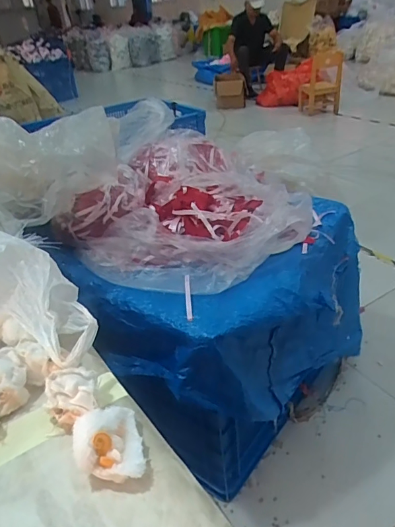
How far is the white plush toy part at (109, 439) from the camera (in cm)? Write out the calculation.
Edges: (114, 405), (114, 482)
Real size ≈ 6.6 cm
Apparent size = 482 - 405 = 77 px
Focal length ≈ 420 px
Depth = focal length * real size / apparent size = 420 * 6.6 / 77 = 36.0 cm
